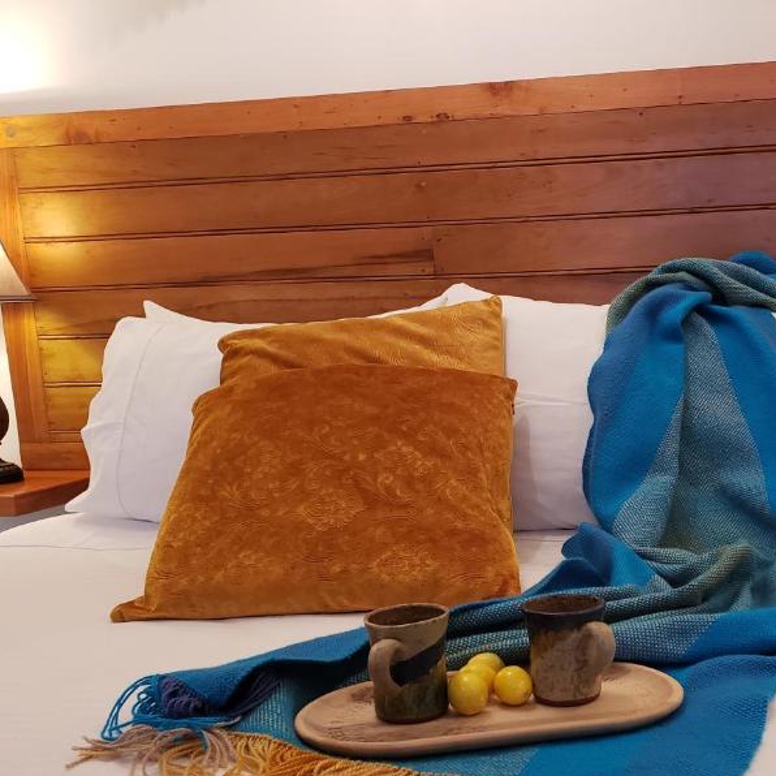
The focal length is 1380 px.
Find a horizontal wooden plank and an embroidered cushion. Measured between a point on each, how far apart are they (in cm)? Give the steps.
Horizontal wooden plank: pixel (568, 95), depth ~ 220.3 cm
Embroidered cushion: pixel (339, 496), depth ~ 161.5 cm
Offset in the image plane ~ 69.6 cm
Depth offset = 220.3 - 161.5 = 58.8 cm
Distance = sqrt(offset in the image plane**2 + depth offset**2) = sqrt(69.6**2 + 58.8**2) = 91.1 cm
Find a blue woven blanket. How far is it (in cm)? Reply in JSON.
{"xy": [671, 580], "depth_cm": 157.9}
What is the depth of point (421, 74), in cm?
225.5
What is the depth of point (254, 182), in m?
2.322
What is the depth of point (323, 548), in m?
1.594
